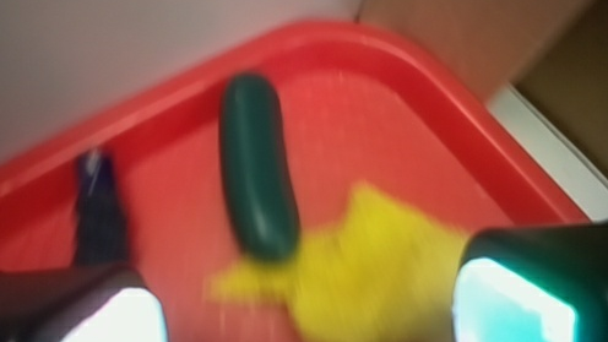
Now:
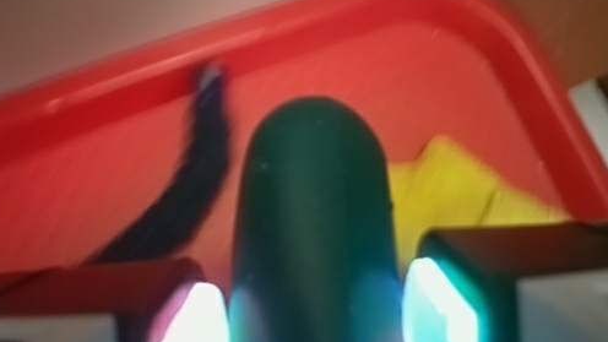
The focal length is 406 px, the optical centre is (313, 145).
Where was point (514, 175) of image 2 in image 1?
[454, 206]
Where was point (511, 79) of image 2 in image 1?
[426, 106]
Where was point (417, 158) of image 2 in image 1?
[340, 213]
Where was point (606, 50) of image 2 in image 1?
[505, 54]
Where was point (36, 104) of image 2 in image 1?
out of view
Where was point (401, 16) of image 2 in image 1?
[299, 67]
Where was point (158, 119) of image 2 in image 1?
[51, 223]
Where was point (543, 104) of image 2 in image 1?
[463, 124]
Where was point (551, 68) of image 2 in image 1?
[460, 86]
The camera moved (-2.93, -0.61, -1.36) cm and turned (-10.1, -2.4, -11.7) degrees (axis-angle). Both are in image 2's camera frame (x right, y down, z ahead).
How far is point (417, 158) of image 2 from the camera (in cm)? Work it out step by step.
Match in image 1: (340, 213)
Lens distortion: small
Without the rotation = (340, 213) rotated by (10.1, 2.4, 11.7) degrees = (350, 147)
Shift in x = 350 - 417 = -67 px
Pixels from centre = 350 - 313 = 37 px
Depth = (focal length * move right - pixels from centre * move ahead) / shift = (406 * (-2.93) - 37 * (-1.36)) / (-67) = (-1189.58 - (-50.32)) / (-67) = -1139.26 / (-67) = 17.0 cm
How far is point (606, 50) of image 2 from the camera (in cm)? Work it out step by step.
Match in image 1: (505, 54)
Lens distortion: too large to triangulate
Depth by eye ≈ 15.0 cm
